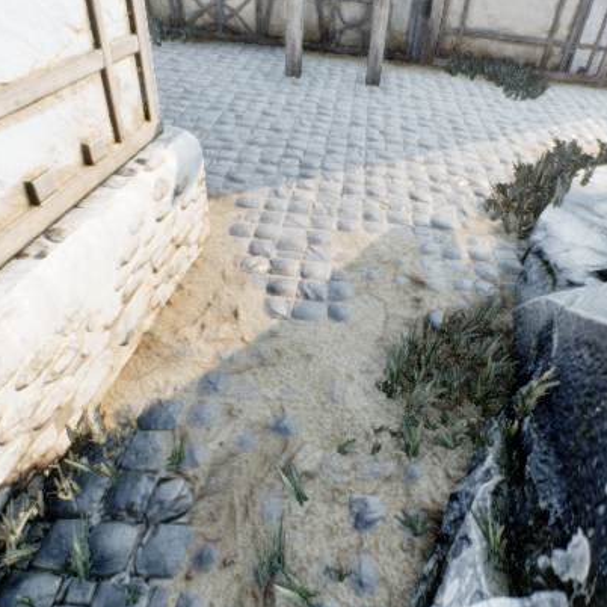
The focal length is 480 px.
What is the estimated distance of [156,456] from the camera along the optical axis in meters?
2.85

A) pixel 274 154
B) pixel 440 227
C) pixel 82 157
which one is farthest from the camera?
pixel 274 154

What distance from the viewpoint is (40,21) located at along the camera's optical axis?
237cm

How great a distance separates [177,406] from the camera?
3087 millimetres

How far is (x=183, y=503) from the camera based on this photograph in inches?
105

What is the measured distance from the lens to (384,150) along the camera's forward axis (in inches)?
236

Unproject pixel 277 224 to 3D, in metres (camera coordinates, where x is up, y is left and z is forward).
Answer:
(0.78, 0.23, 4.62)

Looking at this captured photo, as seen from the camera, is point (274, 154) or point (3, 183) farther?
point (274, 154)

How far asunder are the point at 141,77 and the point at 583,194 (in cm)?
429

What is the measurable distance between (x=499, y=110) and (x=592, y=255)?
16.0 feet

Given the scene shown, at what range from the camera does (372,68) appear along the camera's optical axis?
305 inches

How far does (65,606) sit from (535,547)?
212 cm

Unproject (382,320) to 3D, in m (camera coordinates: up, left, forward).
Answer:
(-0.12, -0.62, 3.68)

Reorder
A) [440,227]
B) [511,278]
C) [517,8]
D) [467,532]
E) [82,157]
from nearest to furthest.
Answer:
[467,532]
[82,157]
[511,278]
[440,227]
[517,8]

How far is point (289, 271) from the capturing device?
4.09 m

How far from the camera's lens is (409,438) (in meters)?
2.77

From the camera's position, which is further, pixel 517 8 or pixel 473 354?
pixel 517 8

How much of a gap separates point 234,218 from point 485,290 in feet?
7.92

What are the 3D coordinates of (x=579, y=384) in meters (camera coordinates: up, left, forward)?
(-0.43, -1.49, 2.50)

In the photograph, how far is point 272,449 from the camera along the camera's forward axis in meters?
2.88

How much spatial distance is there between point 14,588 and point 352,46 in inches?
380

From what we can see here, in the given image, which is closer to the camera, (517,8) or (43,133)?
(43,133)

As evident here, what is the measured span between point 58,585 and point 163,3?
32.8 feet
